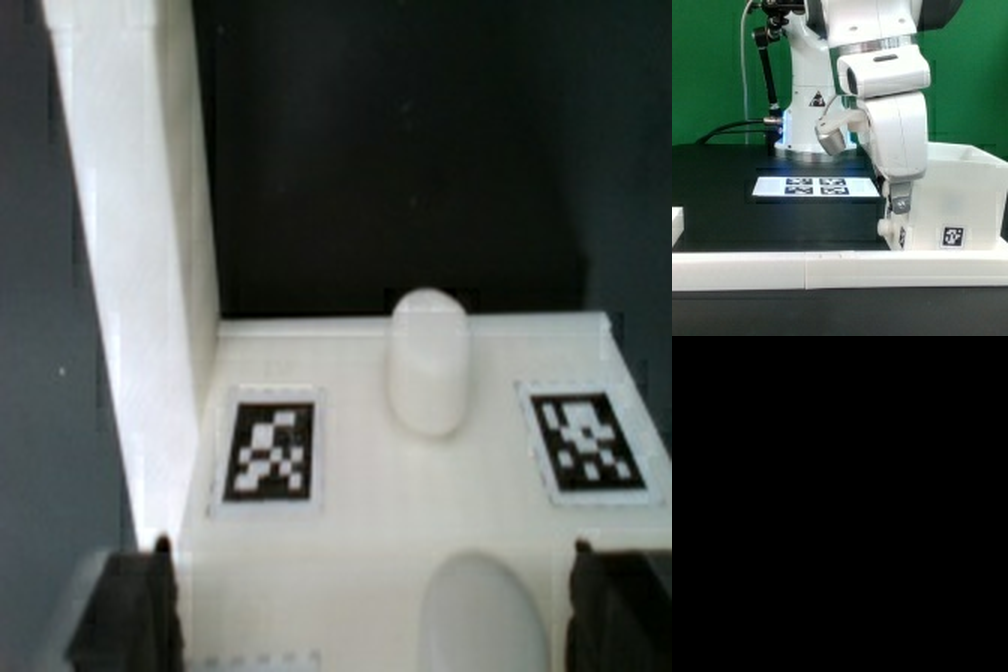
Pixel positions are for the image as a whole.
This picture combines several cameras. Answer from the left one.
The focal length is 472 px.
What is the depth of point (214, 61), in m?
0.119
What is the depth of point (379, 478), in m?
0.113
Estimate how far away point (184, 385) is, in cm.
11.2
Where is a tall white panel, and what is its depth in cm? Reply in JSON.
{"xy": [136, 211], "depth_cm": 9.9}
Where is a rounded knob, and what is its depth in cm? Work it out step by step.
Position in the image: (430, 361)
Edges: (388, 364), (469, 364)
Apparent size = 469 − 388 = 81 px
True size ≈ 2.0 cm
Depth = focal length × true size ÷ apparent size = 472 × 2.0 ÷ 81 = 11.7 cm
